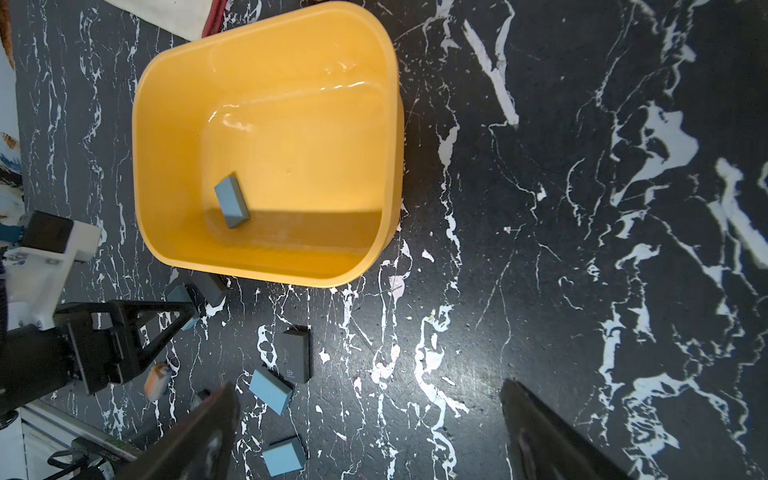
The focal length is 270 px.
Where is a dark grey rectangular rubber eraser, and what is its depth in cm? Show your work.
Position in the image: (228, 189)
Edges: (224, 179), (239, 225)
Apparent size = √((239 − 224)² + (225 − 179)²) = 48 px
Physical size ≈ 4.7 cm
Depth = focal length × physical size / apparent size = 270 × 4.7 / 48 = 26.4 cm
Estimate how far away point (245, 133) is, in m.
0.267
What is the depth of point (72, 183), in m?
0.403
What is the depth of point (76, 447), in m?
0.422
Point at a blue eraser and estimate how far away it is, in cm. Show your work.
Position in the image: (268, 387)
Edges: (252, 375), (287, 404)
Apparent size = √((287 − 252)² + (404 − 375)²) = 45 px
Physical size ≈ 4.6 cm
Depth = focal length × physical size / apparent size = 270 × 4.6 / 45 = 27.6 cm
